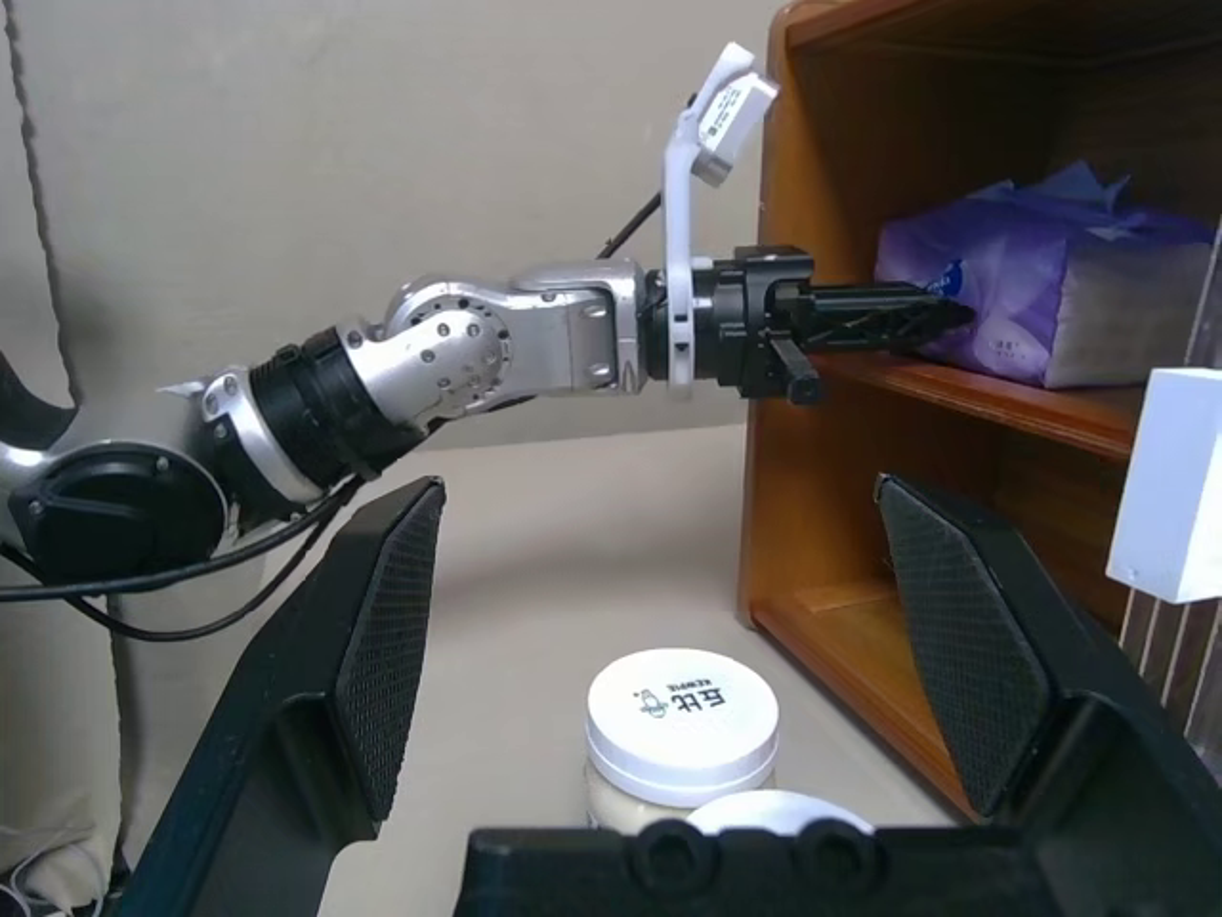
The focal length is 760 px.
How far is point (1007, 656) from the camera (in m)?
0.074
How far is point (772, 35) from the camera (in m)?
0.338
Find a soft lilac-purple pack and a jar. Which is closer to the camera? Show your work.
Soft lilac-purple pack: pixel (1079, 285), depth ≈ 28.5 cm
Jar: pixel (680, 721), depth ≈ 22.9 cm
Depths: 22.9 < 28.5
Closer: jar
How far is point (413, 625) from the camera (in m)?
0.093
